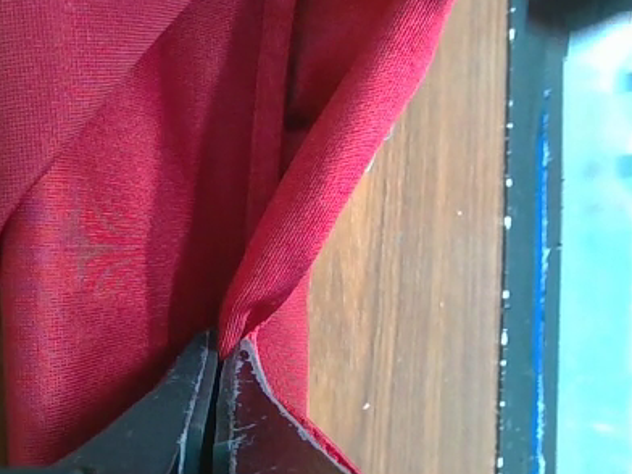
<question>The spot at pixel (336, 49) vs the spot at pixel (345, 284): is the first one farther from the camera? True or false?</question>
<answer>False.</answer>
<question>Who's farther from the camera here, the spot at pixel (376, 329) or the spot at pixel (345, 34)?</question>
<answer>The spot at pixel (376, 329).</answer>
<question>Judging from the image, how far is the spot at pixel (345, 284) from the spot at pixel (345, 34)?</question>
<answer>0.09 m.</answer>
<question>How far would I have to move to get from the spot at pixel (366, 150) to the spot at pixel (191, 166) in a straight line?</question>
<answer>0.04 m.</answer>
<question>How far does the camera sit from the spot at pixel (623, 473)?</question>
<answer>0.69 m.</answer>
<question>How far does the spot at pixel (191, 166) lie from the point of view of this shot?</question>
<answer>0.14 m.</answer>
